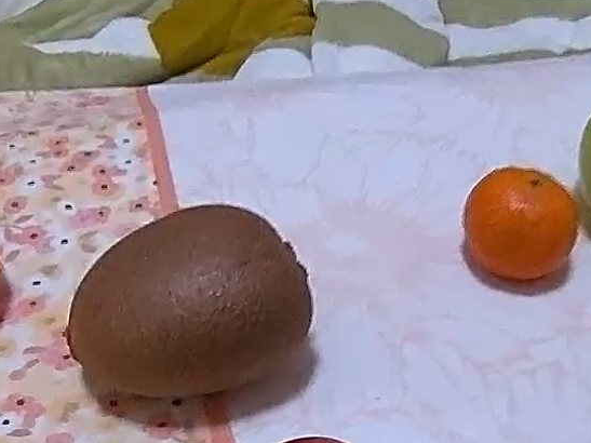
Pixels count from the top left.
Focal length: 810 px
Query: In standard image coordinates, is the x value of the kiwi greater than half the image width?
Result: no
Query: If the kiwi must leave the photo by the nearest side, which way does it travel, left or right?
Result: left
